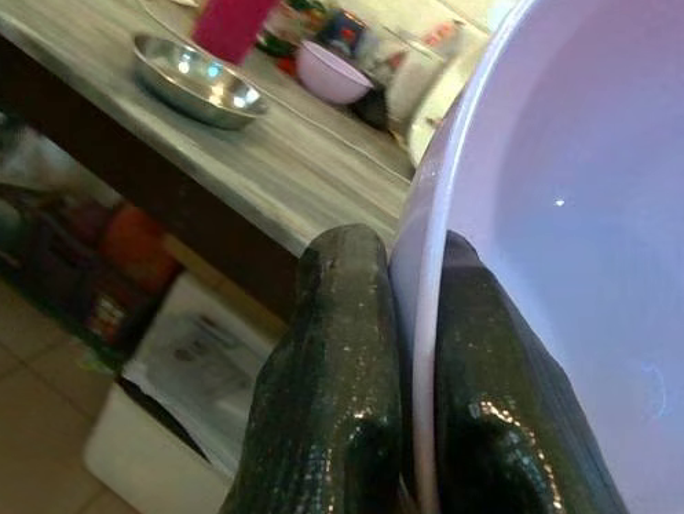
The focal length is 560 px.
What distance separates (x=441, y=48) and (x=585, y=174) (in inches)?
37.16

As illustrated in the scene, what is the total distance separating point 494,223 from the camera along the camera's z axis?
4.62 inches

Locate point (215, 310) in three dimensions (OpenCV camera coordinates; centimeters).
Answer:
(-23.9, 9.9, 105.5)

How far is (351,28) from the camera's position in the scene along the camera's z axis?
100.0cm

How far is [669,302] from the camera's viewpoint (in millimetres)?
135

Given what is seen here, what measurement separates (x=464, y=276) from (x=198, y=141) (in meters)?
0.468

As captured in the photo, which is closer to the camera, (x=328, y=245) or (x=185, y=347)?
(x=328, y=245)

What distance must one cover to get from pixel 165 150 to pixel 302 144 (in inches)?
8.87

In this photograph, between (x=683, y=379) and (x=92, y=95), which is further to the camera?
(x=92, y=95)

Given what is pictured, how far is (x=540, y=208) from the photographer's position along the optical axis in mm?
121

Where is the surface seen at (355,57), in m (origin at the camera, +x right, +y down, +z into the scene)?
(0.025, -0.376, 1.031)

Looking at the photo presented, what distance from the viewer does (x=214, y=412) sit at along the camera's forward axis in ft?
2.936

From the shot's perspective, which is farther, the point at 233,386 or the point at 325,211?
the point at 233,386

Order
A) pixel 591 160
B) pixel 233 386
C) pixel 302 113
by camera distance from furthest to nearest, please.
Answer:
pixel 233 386 → pixel 302 113 → pixel 591 160

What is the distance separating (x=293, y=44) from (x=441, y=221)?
99.2 cm

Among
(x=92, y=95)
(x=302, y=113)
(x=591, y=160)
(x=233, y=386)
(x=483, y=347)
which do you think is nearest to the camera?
(x=483, y=347)

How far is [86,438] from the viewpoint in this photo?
1023 mm

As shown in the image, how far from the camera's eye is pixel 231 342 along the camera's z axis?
104.2 cm

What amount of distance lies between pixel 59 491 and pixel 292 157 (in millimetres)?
718

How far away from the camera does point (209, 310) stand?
3.468ft

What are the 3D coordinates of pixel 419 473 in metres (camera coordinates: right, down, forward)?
(0.008, 0.024, 0.064)

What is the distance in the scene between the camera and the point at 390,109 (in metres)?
1.018

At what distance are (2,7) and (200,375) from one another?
2.040 ft
